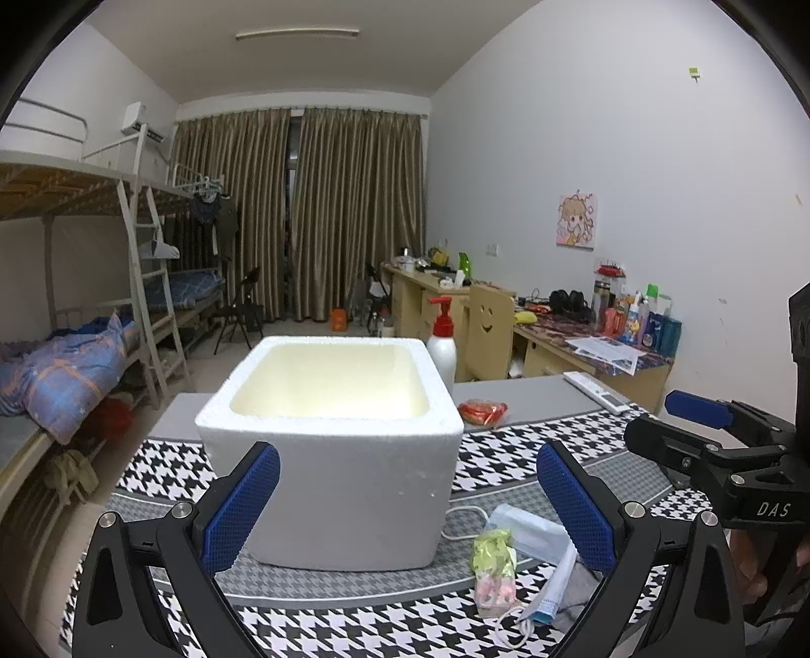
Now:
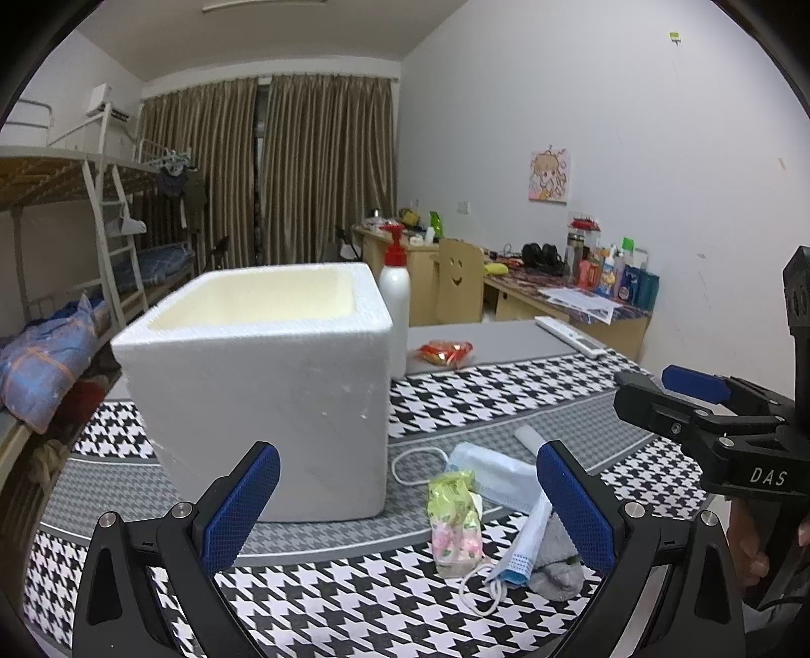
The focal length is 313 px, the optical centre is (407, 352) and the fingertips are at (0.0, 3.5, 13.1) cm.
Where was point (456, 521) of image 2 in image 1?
[496, 573]
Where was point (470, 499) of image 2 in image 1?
[508, 554]
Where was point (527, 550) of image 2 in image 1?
[554, 596]
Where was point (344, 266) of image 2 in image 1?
[402, 343]
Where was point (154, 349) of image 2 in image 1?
[247, 437]
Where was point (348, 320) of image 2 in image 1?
[426, 420]
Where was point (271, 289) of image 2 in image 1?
[333, 364]
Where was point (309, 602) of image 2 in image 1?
[368, 638]
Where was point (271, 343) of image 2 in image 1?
[362, 441]
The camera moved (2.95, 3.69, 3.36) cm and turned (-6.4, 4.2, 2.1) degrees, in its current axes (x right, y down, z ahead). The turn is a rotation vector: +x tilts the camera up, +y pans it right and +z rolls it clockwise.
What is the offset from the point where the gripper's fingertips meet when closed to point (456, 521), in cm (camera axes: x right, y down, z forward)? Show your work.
Same point in image 1: (496, 573)
Lens distortion: too large to triangulate
Depth by eye ≈ 18.9 cm
Right of the camera ≈ 3.3 cm
Down from the camera ≈ 11.5 cm
From the fingertips = (right, down, depth) - fingertips = (3.3, 11.5, 18.9) - (0.0, 3.5, 13.1) = (3.3, 8.0, 5.8) cm
Between the fingers? no
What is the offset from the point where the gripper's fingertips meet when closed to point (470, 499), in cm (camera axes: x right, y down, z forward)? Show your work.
Same point in image 1: (508, 554)
Lens distortion: too large to triangulate
Depth by eye ≈ 20.9 cm
Right of the camera ≈ 4.6 cm
Down from the camera ≈ 10.9 cm
From the fingertips = (right, down, depth) - fingertips = (4.6, 10.9, 20.9) - (0.0, 3.5, 13.1) = (4.6, 7.4, 7.8) cm
Between the fingers? no
